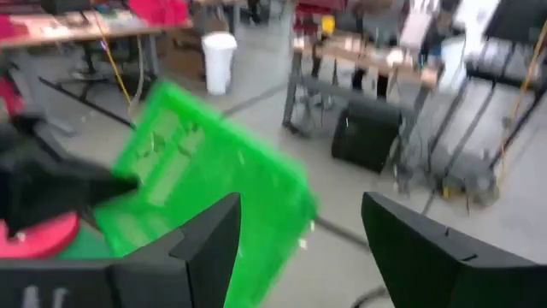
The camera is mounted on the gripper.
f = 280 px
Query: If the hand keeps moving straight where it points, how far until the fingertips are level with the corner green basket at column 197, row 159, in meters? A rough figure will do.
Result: 0.09 m
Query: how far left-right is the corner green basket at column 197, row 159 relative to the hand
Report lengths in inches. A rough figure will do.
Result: left 3 in
